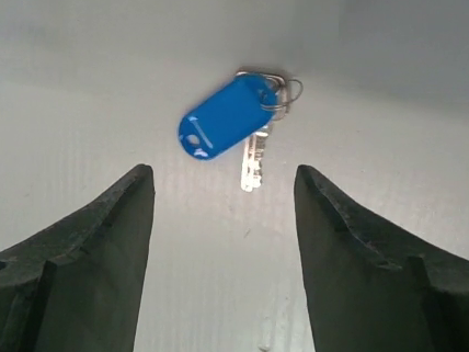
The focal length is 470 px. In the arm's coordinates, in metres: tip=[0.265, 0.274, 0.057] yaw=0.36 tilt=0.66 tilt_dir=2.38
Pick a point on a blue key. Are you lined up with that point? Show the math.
Blue key: pixel (229, 116)
Where the gripper would land if lowered vertically: (259, 129)
Offset right in the picture ≈ -0.012 m
Offset up in the picture ≈ 0.005 m
Picture right, in the arm's axes = (cos(yaw), sin(yaw)) = (cos(0.36), sin(0.36)) = (0.936, 0.352)
Picture up, in the arm's axes = (-sin(yaw), cos(yaw)) = (-0.352, 0.936)
Move = offset right * picture right + offset up * picture up = -0.012 * (0.936, 0.352) + 0.005 * (-0.352, 0.936) = (-0.013, 0.000) m
New position = tip + move = (0.265, 0.274) + (-0.013, 0.000) = (0.252, 0.274) m
Distance to move = sqrt((-0.013)^2 + 0.000^2) = 0.013 m
Lined up (within 0.02 m)? 0.013 < 0.02, so yes
